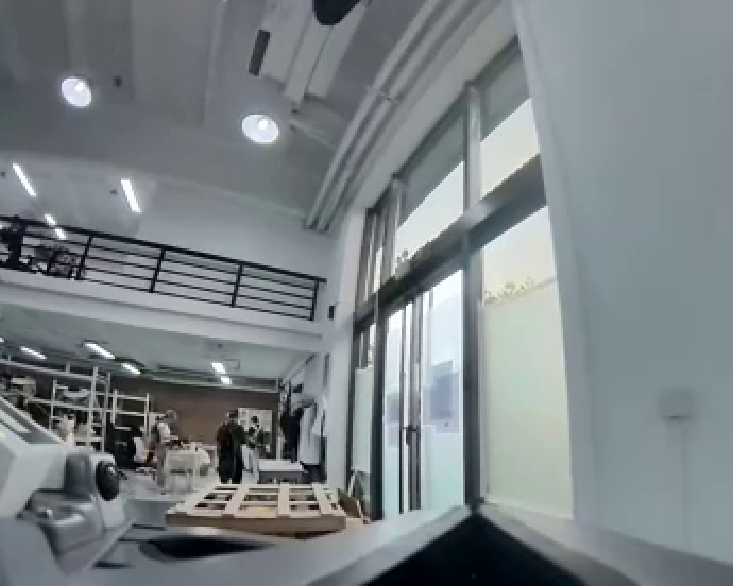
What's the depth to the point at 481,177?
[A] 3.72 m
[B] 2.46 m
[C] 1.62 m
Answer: B
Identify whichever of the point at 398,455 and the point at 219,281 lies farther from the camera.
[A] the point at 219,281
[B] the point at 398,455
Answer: A
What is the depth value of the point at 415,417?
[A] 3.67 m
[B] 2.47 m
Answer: B
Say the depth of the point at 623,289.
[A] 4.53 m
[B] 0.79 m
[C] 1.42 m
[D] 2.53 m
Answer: B
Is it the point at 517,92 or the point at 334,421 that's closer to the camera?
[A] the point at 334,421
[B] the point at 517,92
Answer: B
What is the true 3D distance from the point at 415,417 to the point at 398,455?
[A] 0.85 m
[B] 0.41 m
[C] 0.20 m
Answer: B
